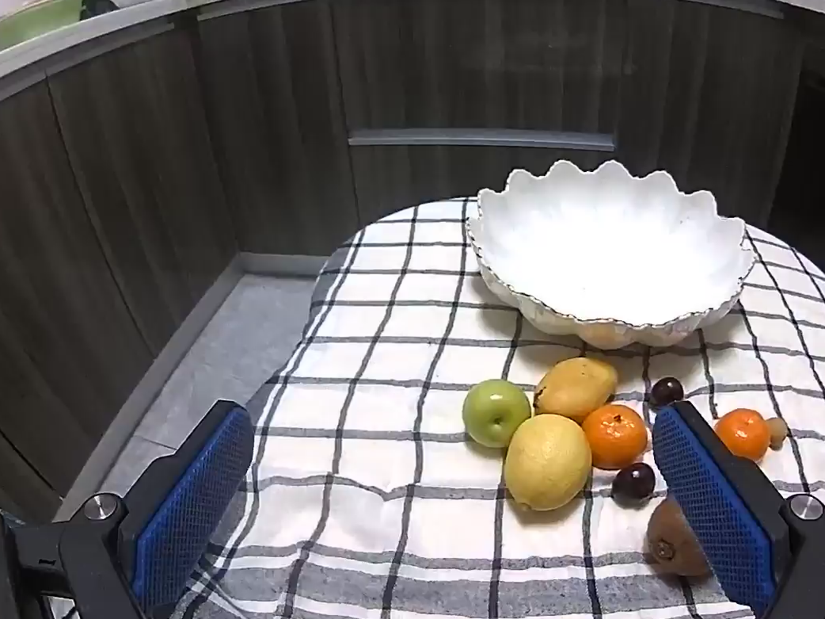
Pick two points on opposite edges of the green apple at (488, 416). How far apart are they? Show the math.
True size ≈ 4.8 cm
Endpoints: (472, 439), (514, 384)
Size in pixels = √((514 − 472)² + (439 − 384)²) = 69 px
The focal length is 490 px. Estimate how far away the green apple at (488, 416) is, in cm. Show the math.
Distance from the camera = focal length × true size ÷ size in pixels = 490 × 4.8 ÷ 69 = 34.1 cm
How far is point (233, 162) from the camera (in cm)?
113.7
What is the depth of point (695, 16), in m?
0.792
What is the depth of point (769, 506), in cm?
6.5
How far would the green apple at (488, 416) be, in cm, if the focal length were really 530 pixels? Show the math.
Distance from the camera = focal length × true size ÷ size in pixels = 530 × 4.8 ÷ 69 = 36.9 cm
